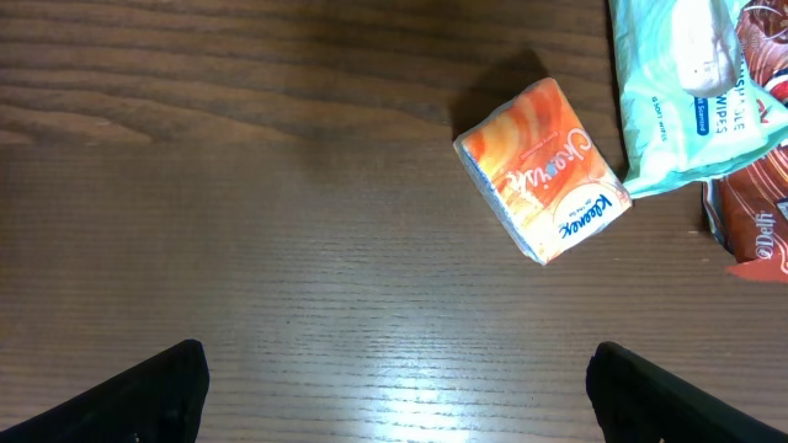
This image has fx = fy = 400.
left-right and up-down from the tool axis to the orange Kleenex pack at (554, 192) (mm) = right: 72, up: 4
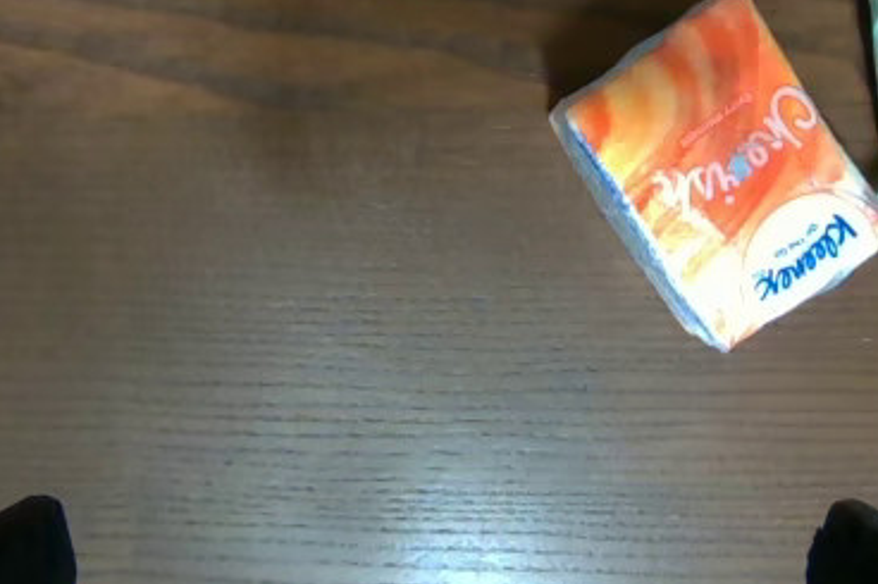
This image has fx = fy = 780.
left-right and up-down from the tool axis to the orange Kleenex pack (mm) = right: 72, up: 5
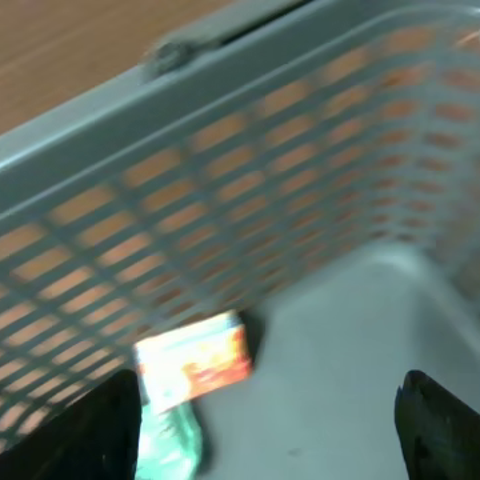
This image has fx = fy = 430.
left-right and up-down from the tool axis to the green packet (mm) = left: 70, down: 195
